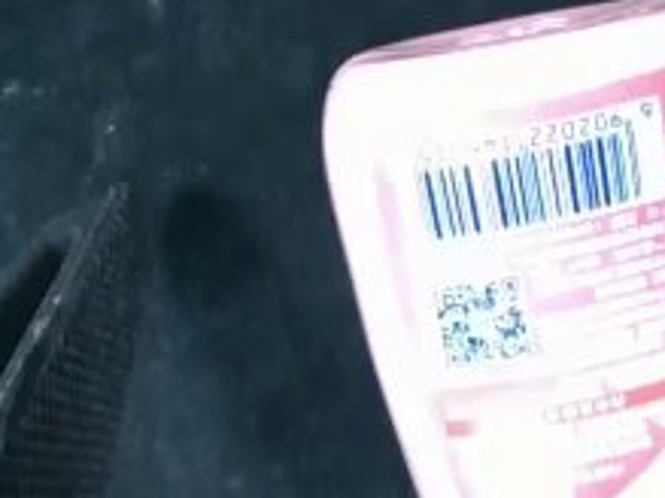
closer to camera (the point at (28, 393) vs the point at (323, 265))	the point at (28, 393)
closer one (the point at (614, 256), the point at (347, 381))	the point at (614, 256)
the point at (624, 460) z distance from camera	0.105 m
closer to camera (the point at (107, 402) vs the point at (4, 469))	the point at (4, 469)
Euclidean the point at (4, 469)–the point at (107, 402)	0.026 m
